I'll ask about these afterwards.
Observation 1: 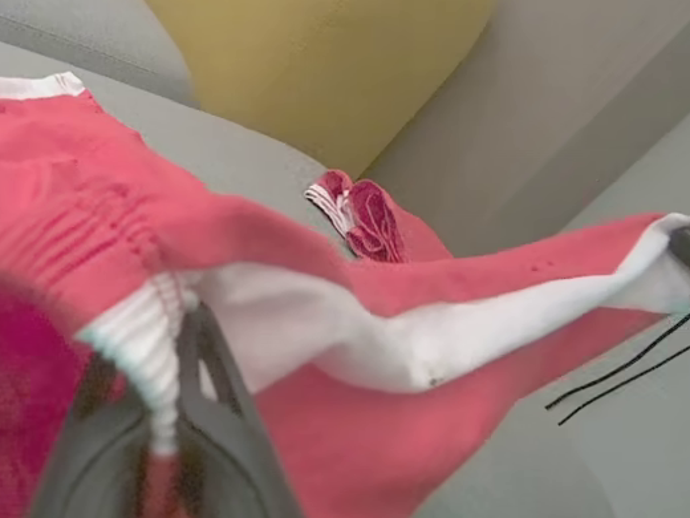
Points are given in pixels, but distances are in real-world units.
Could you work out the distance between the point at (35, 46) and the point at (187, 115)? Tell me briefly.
About 0.195 m.
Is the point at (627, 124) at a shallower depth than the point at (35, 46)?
No.
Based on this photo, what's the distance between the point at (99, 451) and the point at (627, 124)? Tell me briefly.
1.046 m
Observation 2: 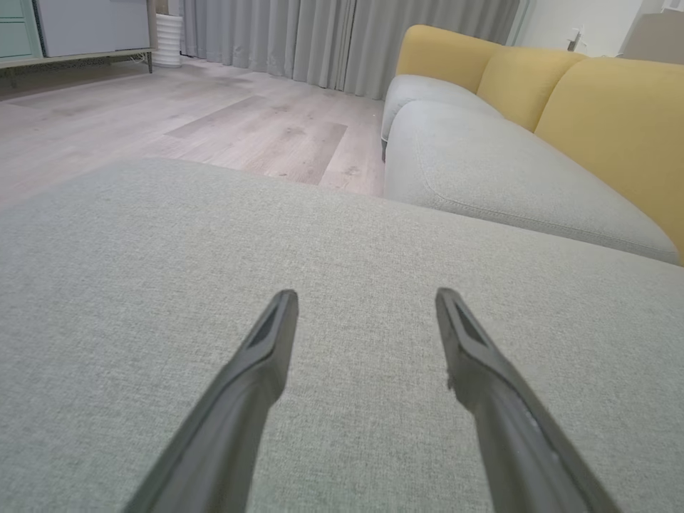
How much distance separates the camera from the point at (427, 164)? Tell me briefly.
Somewhere near 0.754 m.
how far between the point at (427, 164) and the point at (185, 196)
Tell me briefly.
Roughly 0.535 m.
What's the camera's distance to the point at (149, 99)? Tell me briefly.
Depth: 2.032 m.
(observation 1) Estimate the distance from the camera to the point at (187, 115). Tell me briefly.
Looks like 0.550 m.
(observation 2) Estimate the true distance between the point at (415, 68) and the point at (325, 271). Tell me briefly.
Estimated: 2.775 m.
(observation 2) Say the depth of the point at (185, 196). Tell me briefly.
0.371 m or so.
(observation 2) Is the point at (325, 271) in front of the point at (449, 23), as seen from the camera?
Yes.
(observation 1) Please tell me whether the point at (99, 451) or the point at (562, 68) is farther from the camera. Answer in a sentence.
The point at (562, 68) is further away.
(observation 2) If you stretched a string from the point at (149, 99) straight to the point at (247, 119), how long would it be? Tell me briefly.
approx 0.558 m
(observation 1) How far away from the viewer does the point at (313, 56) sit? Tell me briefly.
Around 0.821 m.
